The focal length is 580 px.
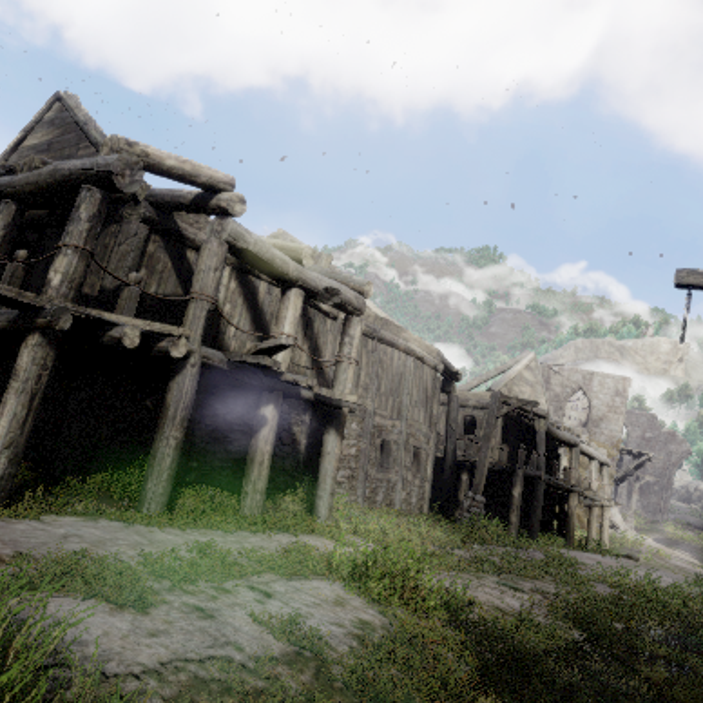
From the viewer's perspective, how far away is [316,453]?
2415 cm

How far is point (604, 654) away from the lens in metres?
8.48

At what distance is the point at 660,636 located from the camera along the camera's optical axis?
11.0 metres

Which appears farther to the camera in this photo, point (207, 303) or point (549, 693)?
point (207, 303)

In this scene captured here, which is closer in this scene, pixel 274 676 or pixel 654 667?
pixel 274 676

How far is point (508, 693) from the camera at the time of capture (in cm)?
545

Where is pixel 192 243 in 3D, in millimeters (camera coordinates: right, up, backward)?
(-3351, 2263, -11548)

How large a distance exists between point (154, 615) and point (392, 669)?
205 centimetres

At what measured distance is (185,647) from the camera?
4106 millimetres

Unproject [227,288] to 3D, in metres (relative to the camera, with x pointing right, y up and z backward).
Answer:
(-2.80, 1.40, -12.39)

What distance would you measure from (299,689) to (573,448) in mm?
28353

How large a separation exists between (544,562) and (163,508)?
9.90 metres

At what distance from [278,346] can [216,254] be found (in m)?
1.84

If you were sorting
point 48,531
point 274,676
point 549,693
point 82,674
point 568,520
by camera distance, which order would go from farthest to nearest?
point 568,520
point 549,693
point 48,531
point 274,676
point 82,674

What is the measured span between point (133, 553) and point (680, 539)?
5751 cm

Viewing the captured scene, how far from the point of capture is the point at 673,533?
56.5 m

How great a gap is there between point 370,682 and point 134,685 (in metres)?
1.94

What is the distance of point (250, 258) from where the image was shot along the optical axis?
10.0 meters

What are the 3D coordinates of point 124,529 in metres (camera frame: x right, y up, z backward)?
(-2.66, -2.04, -6.50)

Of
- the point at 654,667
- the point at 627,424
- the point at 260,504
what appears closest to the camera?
the point at 654,667

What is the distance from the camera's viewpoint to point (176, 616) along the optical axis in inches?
182

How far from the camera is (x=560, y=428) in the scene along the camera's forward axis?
28435 mm

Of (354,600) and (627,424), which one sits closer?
(354,600)
